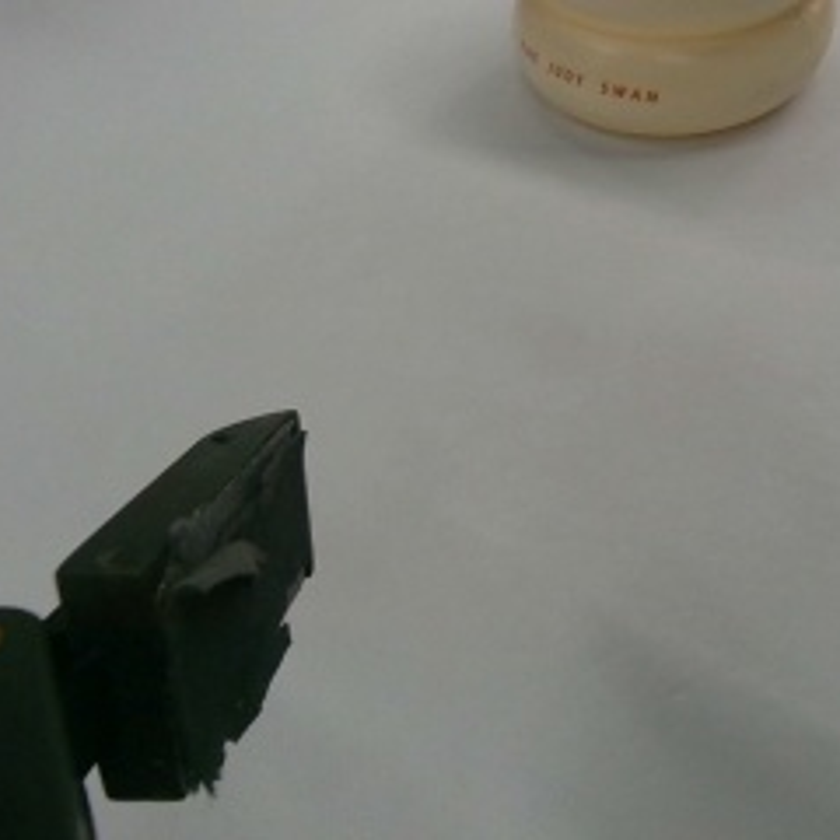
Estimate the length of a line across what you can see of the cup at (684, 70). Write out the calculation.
Real size ~ 8.8 cm
Endpoints: (526, 70), (813, 70)
Apparent size = 813 - 526 = 287 px
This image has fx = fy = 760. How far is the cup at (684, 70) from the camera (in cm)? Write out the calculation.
Distance = focal length * real size / apparent size = 760 * 8.8 / 287 = 23.3 cm
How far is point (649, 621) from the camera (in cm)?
15.2
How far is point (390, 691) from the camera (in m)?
0.148
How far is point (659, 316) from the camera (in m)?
0.198
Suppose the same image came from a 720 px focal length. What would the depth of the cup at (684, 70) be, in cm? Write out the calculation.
Distance = focal length * real size / apparent size = 720 * 8.8 / 287 = 22.1 cm
